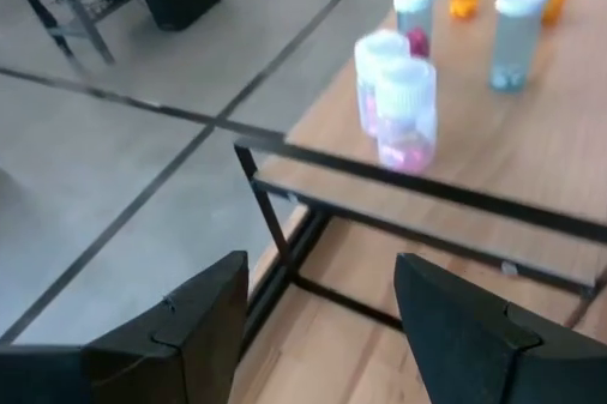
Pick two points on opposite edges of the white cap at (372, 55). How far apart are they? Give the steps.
Physical size ≈ 3.2 cm
Edges: (356, 67), (401, 35)
Apparent size = √((401 − 356)² + (67 − 35)²) = 55 px
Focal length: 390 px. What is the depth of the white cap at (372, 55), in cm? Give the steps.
Distance = focal length × physical size ÷ apparent size = 390 × 3.2 ÷ 55 = 22.7 cm
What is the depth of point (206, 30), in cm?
298.3
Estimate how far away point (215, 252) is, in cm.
153.9
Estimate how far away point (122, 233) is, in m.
1.73
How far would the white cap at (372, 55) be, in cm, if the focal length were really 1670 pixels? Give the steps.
Distance = focal length × physical size ÷ apparent size = 1670 × 3.2 ÷ 55 = 97.2 cm
